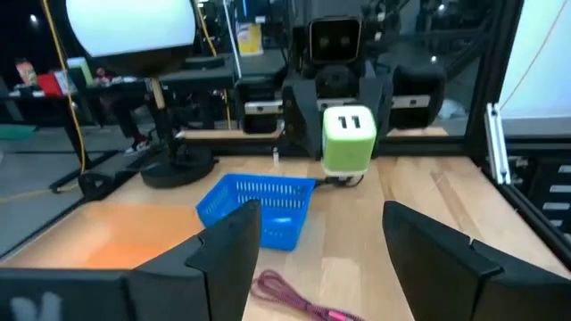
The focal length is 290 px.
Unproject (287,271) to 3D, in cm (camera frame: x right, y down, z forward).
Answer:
(-0.1, 13.6, 36.2)

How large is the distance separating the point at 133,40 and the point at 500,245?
0.620 metres

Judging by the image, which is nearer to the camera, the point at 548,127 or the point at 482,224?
the point at 482,224

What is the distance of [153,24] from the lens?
468 mm

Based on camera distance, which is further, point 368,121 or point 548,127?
point 548,127

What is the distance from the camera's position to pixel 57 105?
7.735 ft

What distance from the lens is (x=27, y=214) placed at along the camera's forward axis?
84.77 inches

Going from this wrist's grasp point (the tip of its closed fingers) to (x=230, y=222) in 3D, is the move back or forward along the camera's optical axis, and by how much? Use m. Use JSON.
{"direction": "back", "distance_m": 0.026}

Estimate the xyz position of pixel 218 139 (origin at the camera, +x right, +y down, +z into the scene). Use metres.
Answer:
(-0.185, -0.063, 0.762)

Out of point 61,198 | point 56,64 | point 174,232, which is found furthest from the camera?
point 61,198

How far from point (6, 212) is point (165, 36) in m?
2.679

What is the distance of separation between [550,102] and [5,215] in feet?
14.576

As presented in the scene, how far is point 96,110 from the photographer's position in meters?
3.740

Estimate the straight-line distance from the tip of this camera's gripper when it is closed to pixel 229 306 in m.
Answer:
0.047

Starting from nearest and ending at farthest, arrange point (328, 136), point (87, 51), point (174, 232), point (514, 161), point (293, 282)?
1. point (328, 136)
2. point (293, 282)
3. point (174, 232)
4. point (87, 51)
5. point (514, 161)

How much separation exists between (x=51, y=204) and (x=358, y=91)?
2787mm

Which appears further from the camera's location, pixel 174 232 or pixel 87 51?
pixel 87 51

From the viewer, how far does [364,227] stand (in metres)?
0.425

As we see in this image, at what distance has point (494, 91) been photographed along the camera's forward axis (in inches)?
20.96

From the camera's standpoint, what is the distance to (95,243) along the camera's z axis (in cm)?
42.1

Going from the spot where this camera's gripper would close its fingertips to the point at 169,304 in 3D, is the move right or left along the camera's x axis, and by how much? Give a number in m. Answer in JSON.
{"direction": "left", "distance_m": 0.029}

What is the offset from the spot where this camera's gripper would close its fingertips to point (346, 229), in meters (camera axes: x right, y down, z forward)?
(0.076, 0.078, 0.317)

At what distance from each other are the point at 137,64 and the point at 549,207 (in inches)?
33.85

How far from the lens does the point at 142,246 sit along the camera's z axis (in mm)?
422

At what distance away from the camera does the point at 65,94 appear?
6.898 ft

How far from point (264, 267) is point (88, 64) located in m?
2.439

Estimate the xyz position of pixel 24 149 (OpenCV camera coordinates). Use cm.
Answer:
(-317.5, -17.2, 343.9)
